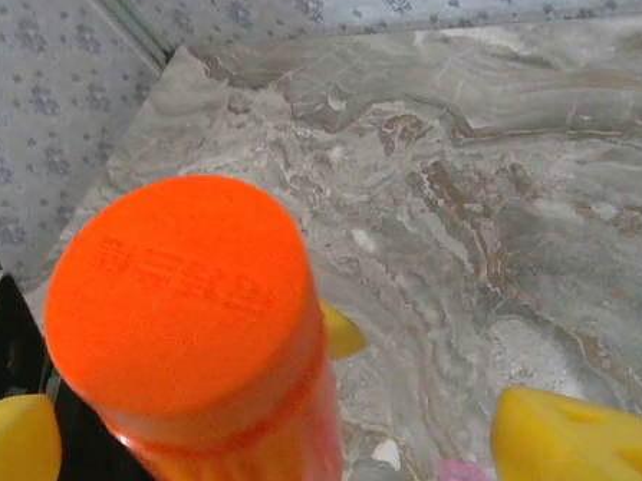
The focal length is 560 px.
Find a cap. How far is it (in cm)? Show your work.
Pixel: (178, 293)
Edges: (92, 406), (285, 213)
Size in pixels = sqrt((285 - 92)^2 + (406 - 213)^2) = 273 px
Actual size ≈ 4.8 cm
Distance = focal length * actual size / size in pixels = 560 * 4.8 / 273 = 9.8 cm
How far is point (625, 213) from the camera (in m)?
0.397
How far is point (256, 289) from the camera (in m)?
0.098
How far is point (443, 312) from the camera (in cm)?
42.8
